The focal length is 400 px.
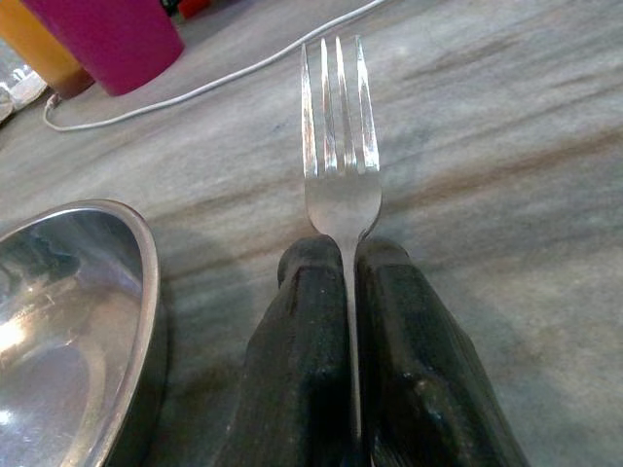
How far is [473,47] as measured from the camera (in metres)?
0.155

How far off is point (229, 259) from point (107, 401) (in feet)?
0.183

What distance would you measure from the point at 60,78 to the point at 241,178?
0.342 meters

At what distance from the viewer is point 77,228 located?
0.144 metres

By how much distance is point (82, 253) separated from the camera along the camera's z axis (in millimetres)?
149

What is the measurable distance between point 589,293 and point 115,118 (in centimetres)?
30.0

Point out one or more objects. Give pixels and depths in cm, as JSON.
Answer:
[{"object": "fork", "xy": [338, 175], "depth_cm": 13.0}]

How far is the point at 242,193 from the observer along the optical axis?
15.4cm

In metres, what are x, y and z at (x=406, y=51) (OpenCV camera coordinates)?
(0.041, -0.078, 0.175)

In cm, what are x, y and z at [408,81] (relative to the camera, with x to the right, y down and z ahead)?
(3.8, -5.8, 15.8)

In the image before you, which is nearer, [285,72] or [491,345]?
[491,345]

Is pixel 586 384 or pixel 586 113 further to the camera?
pixel 586 113

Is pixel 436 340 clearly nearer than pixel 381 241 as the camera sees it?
Yes

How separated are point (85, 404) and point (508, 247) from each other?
0.429 feet

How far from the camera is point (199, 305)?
4.89 inches

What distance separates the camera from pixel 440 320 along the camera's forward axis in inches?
2.77

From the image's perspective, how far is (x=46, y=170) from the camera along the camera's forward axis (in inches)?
11.19

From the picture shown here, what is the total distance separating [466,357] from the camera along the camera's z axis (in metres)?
0.066
